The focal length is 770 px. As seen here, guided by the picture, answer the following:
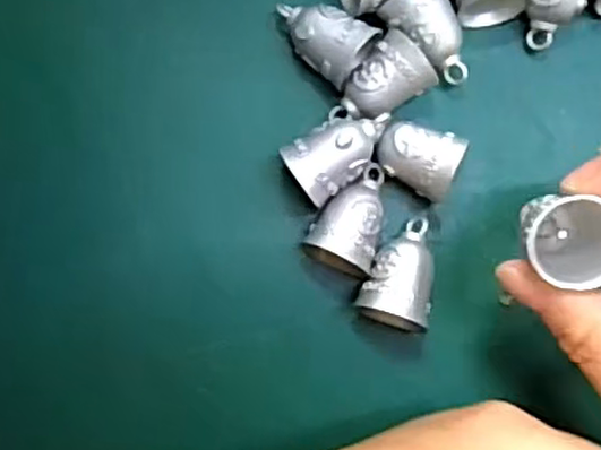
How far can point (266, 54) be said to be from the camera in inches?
11.27

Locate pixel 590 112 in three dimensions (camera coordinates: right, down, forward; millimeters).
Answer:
(103, -41, 287)

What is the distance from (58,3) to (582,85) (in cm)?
19.8

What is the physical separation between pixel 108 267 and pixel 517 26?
0.577 feet

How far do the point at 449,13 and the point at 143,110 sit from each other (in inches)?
4.61

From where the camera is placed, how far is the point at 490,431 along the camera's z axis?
212 millimetres

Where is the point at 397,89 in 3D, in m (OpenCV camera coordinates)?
(0.033, -0.046, 0.266)

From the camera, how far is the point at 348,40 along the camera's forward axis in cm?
26.2

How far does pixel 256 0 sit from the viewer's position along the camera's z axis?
0.288m

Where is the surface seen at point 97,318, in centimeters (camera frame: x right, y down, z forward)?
(-7.7, 3.6, 29.1)

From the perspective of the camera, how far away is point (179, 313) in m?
0.288

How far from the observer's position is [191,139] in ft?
0.948

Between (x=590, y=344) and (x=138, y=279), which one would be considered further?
(x=138, y=279)

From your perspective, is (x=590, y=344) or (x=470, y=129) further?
(x=470, y=129)

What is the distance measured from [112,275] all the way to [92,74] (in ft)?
0.256

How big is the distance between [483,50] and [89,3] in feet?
0.491

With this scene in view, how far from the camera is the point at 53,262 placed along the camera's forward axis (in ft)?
0.950

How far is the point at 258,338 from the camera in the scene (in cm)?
28.2

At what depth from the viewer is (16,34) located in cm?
28.5

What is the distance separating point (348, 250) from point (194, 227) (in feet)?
0.206
